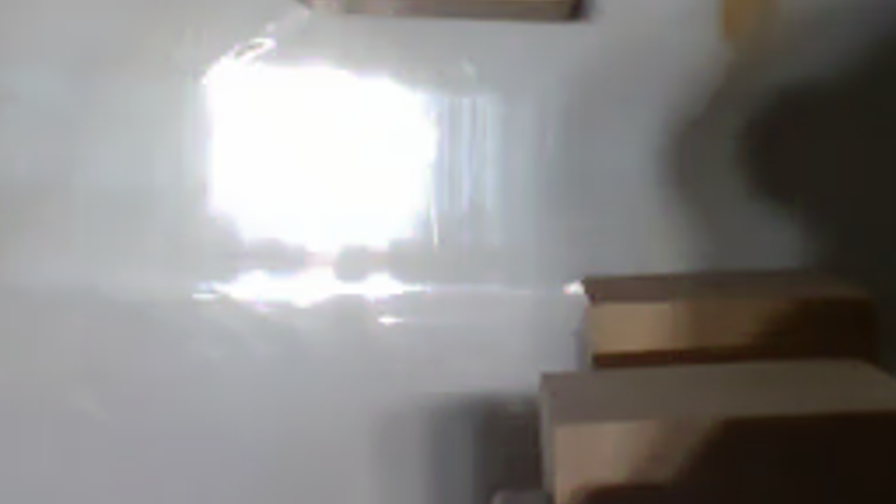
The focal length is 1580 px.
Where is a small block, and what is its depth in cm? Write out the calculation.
Position in the image: (680, 316)
Edge pixels: (586, 320), (876, 320)
Apparent size = 876 - 586 = 290 px
Actual size ≈ 4.7 cm
Depth = focal length · actual size / apparent size = 1580 · 4.7 / 290 = 25.6 cm
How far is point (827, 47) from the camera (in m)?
0.31
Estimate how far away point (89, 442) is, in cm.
31.4
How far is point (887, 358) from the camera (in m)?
0.31
